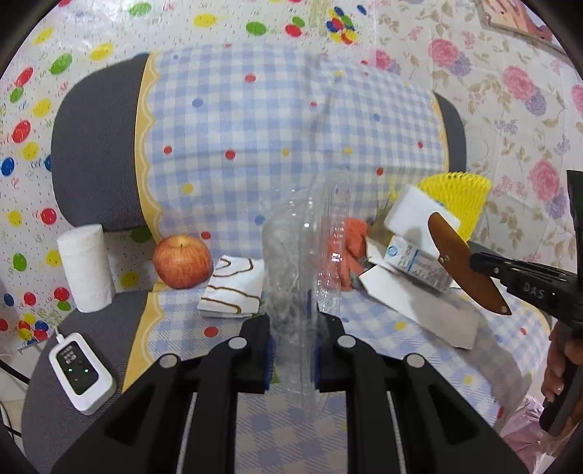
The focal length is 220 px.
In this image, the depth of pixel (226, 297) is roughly 25 centimetres.
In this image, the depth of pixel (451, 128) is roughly 37 centimetres.
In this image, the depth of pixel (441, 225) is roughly 20 centimetres.
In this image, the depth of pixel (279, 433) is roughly 12 centimetres.
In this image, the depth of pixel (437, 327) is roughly 20 centimetres.
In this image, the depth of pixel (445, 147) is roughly 37 centimetres.
